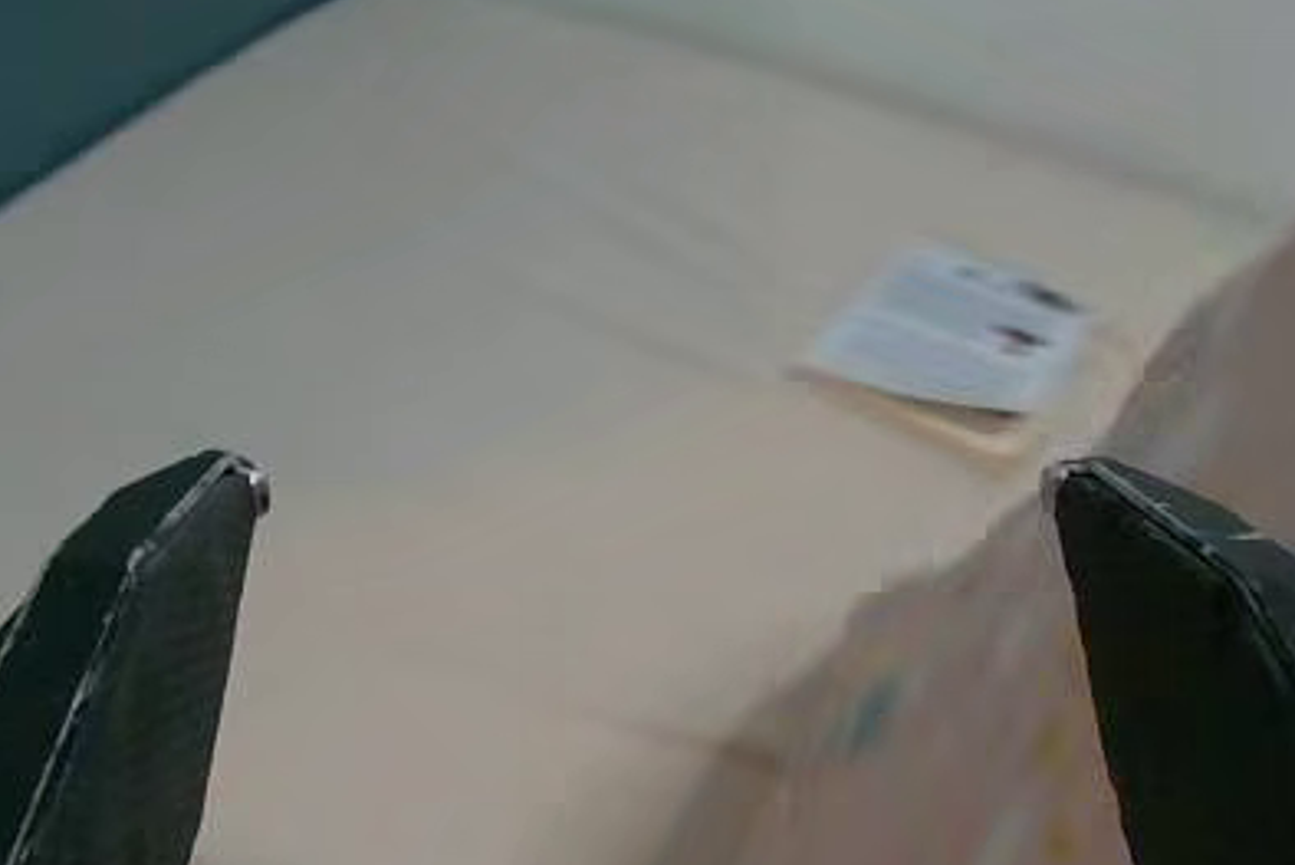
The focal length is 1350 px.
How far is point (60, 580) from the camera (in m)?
0.084
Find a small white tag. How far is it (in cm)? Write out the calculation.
Location: (954, 330)
Opposite edges: (854, 301), (1074, 369)
Size in pixels = √((1074 − 854)² + (369 − 301)²) = 230 px
Actual size ≈ 14.5 cm
Depth = focal length × actual size / size in pixels = 1350 × 14.5 / 230 = 85.1 cm
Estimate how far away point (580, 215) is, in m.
0.951
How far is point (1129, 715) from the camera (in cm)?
10.0
